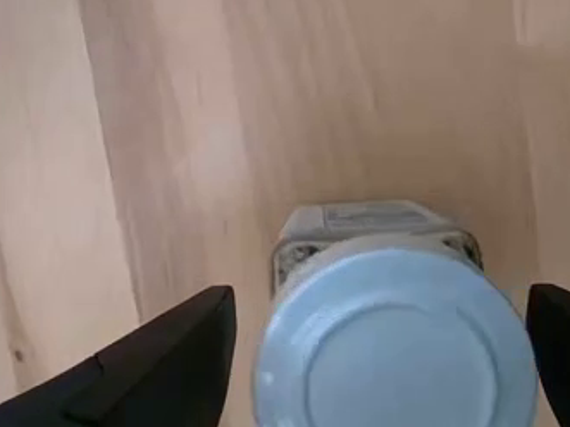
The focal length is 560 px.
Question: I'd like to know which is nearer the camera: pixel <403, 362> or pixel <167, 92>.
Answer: Pixel <403, 362>

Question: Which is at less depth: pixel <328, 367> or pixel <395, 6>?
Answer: Pixel <328, 367>

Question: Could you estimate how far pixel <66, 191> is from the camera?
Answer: About 0.192 m

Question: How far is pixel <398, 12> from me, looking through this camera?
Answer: About 0.179 m

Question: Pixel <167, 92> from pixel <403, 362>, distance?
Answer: About 0.132 m

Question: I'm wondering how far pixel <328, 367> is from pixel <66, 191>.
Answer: About 0.137 m

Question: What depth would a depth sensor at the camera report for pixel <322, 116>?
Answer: About 0.184 m

